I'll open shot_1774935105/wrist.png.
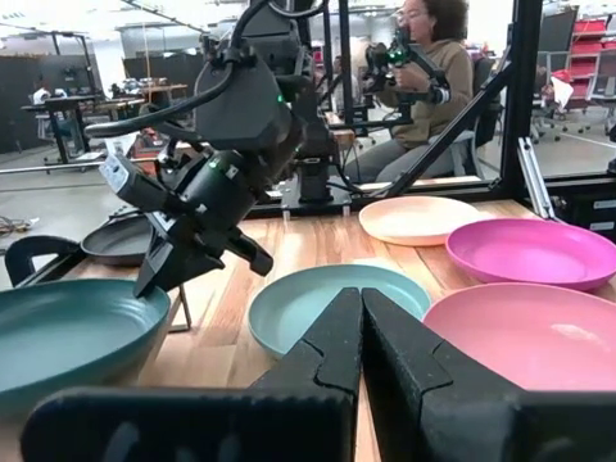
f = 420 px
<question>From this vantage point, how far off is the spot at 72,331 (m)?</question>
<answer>0.388 m</answer>
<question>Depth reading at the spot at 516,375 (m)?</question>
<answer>0.339 m</answer>
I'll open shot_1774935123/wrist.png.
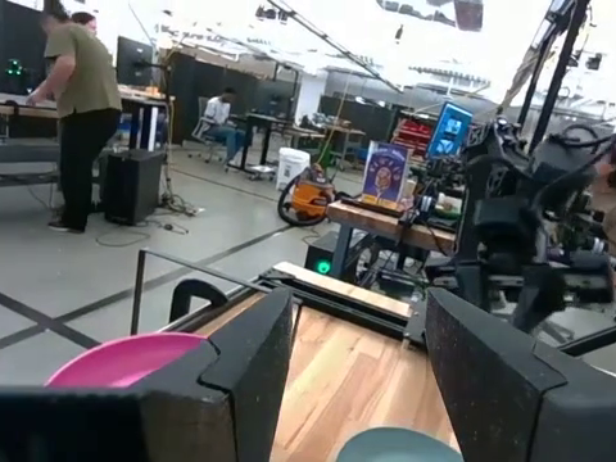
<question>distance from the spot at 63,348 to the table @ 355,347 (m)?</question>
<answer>1.719 m</answer>
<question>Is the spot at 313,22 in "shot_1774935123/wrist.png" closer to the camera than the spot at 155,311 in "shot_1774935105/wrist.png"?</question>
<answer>No</answer>
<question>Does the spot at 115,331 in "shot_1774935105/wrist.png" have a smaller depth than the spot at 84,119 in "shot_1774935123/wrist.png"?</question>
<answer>Yes</answer>
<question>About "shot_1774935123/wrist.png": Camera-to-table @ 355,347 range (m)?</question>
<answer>0.734 m</answer>
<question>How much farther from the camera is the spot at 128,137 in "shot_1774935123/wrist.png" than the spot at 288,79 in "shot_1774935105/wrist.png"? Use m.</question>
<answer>3.966 m</answer>
